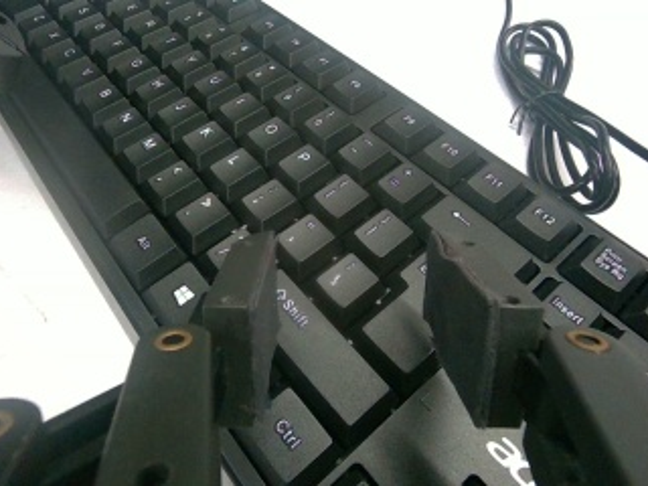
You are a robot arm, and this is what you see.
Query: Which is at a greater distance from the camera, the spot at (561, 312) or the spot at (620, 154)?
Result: the spot at (620, 154)
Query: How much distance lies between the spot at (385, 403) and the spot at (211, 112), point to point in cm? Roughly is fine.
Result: approximately 12 cm
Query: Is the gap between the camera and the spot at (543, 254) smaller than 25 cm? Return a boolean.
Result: true
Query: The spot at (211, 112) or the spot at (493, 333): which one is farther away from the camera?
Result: the spot at (211, 112)
